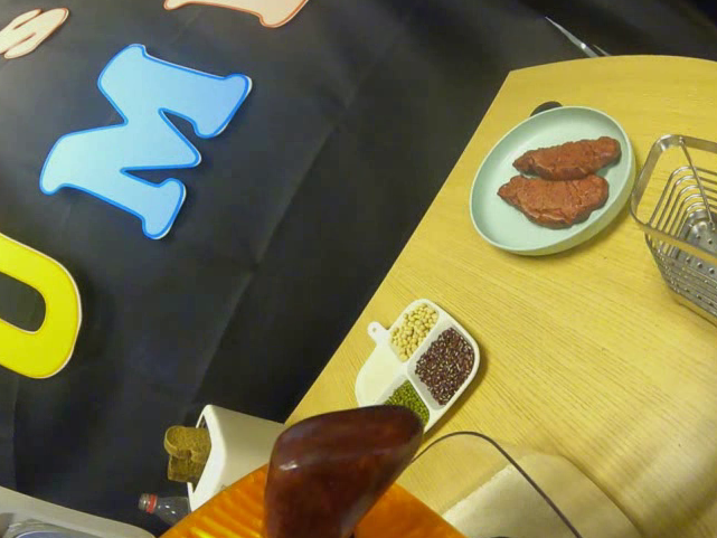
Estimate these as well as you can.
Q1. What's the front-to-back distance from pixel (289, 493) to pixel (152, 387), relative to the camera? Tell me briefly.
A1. 509 mm farther.

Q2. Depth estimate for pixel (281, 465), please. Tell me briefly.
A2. Roughly 59 mm from the viewpoint.

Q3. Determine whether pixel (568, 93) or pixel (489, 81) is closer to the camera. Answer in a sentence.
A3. Pixel (568, 93) is closer to the camera.

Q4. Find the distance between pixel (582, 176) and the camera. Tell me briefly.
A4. Estimated at 289 mm.

